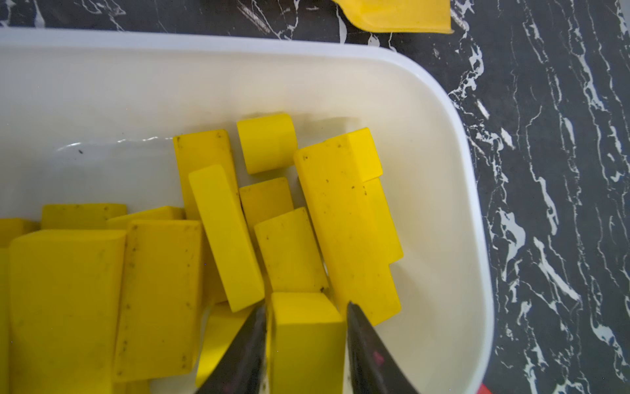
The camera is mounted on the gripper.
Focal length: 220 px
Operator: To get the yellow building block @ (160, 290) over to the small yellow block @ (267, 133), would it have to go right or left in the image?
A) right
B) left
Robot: A
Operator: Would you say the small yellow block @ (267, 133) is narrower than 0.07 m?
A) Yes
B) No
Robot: A
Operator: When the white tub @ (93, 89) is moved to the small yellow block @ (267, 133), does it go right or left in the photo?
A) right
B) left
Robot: A
